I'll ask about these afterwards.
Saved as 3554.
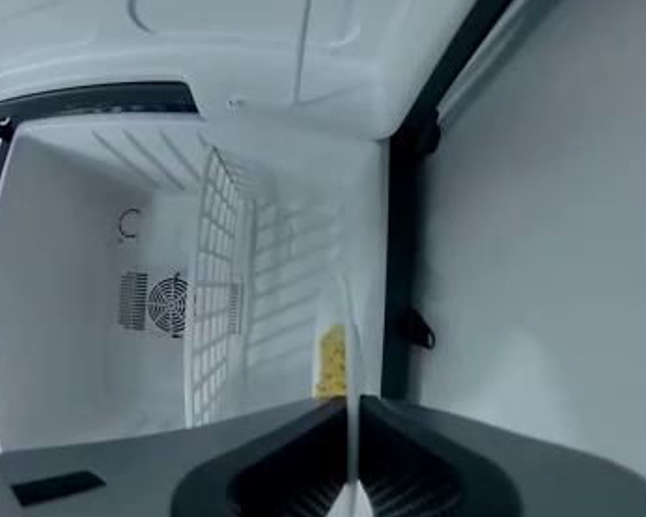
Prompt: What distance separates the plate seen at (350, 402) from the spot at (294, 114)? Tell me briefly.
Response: Roughly 160 millimetres in a straight line.

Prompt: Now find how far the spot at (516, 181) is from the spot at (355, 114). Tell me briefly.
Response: Looks like 112 millimetres.

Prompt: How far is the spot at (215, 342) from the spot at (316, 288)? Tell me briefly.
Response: That's roughly 171 millimetres.

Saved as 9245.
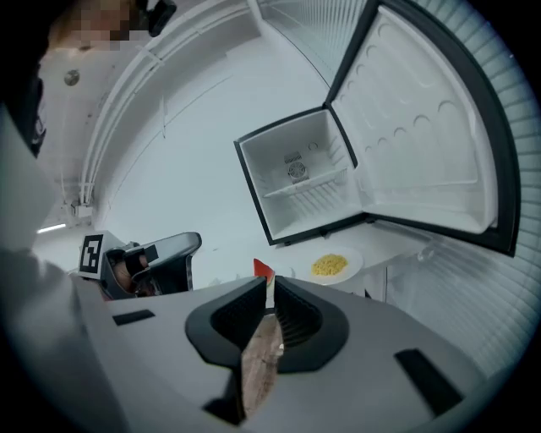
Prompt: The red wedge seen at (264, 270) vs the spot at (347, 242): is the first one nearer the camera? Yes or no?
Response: Yes

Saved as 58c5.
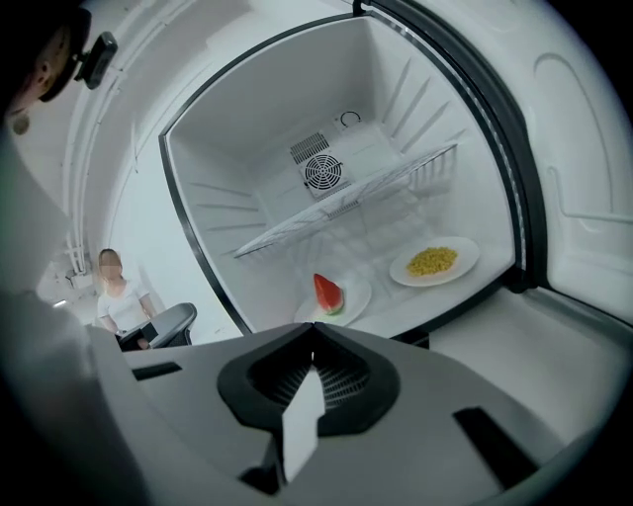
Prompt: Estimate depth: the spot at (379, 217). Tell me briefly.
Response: Close to 324 millimetres.

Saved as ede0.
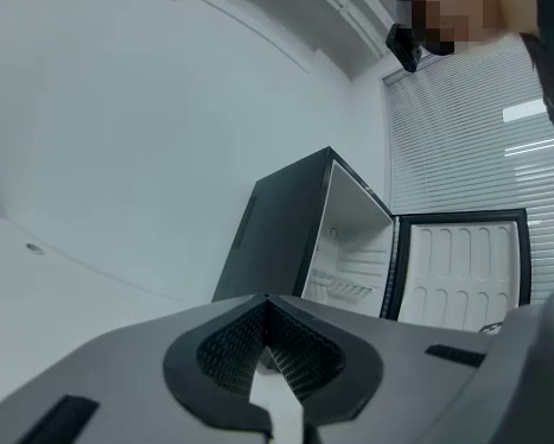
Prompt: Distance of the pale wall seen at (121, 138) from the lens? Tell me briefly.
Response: It's 405 millimetres away.

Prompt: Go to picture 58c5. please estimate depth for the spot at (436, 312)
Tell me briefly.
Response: 143 millimetres.

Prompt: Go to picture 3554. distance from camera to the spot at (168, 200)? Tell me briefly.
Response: 429 millimetres, roughly.

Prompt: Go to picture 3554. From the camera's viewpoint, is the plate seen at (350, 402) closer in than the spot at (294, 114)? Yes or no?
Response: Yes

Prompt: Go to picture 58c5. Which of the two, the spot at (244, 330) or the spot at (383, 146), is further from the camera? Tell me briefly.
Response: Probably the spot at (383, 146).

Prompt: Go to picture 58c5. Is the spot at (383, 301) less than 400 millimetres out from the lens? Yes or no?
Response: Yes

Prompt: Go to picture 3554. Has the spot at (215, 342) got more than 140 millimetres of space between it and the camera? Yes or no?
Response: Yes

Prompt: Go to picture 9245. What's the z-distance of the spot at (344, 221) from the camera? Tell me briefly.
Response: 433 millimetres from the camera.

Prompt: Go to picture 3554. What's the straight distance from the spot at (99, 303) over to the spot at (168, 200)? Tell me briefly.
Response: Close to 195 millimetres.

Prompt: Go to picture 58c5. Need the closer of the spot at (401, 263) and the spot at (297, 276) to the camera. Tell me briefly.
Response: The spot at (401, 263) sits closer.

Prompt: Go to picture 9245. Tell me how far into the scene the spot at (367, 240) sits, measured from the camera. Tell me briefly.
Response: I'd say 317 millimetres.

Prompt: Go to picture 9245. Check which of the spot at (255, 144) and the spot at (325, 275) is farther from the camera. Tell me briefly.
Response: Farther: the spot at (255, 144)

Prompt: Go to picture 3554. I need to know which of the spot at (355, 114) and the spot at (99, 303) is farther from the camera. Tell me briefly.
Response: The farther one is the spot at (99, 303).

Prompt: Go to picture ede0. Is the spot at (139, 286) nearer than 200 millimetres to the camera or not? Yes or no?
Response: No

